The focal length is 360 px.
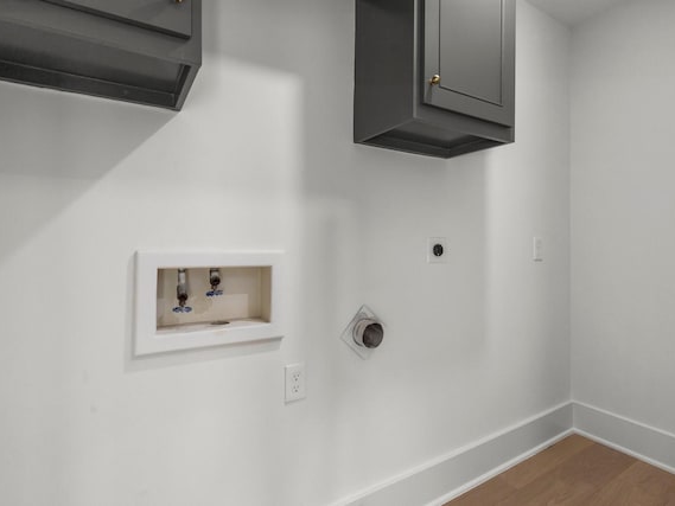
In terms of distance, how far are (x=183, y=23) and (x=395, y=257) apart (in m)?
0.97

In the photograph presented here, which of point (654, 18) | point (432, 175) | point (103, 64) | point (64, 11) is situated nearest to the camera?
point (64, 11)

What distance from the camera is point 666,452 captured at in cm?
174

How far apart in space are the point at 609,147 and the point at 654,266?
25.4 inches

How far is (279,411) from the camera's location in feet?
3.66

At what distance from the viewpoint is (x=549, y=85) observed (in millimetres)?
1999

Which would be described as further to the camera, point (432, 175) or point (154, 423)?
point (432, 175)

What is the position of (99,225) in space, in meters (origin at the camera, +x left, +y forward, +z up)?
(0.57, 0.86, 0.07)

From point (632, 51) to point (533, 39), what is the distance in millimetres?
480

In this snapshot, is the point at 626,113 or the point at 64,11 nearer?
the point at 64,11

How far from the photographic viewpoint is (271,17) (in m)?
1.10

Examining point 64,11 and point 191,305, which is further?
point 191,305

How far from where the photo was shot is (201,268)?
39.8 inches

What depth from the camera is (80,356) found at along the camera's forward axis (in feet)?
2.75

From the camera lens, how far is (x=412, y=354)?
1.42 meters

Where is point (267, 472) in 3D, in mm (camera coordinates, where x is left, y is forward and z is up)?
(212, 1092, -662)

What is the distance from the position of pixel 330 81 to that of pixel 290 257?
0.61 m

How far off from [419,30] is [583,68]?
1.60m

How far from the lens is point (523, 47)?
1.86 meters

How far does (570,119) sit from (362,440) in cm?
206

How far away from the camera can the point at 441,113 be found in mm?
1082

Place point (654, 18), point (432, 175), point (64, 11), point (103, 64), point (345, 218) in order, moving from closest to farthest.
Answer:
1. point (64, 11)
2. point (103, 64)
3. point (345, 218)
4. point (432, 175)
5. point (654, 18)

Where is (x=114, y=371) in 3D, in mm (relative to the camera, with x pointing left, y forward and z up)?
(547, 877, -291)
